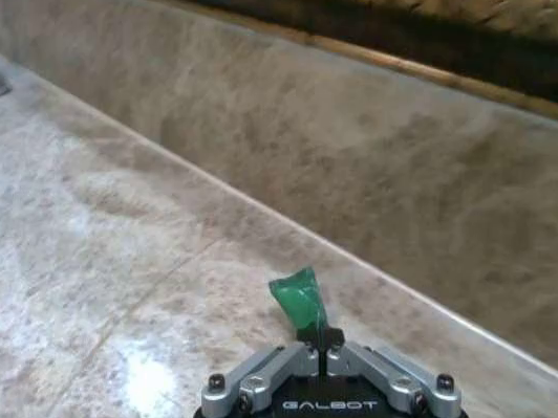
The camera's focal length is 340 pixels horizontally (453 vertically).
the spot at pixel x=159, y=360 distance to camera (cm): 23
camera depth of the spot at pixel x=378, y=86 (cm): 24
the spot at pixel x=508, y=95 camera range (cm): 19
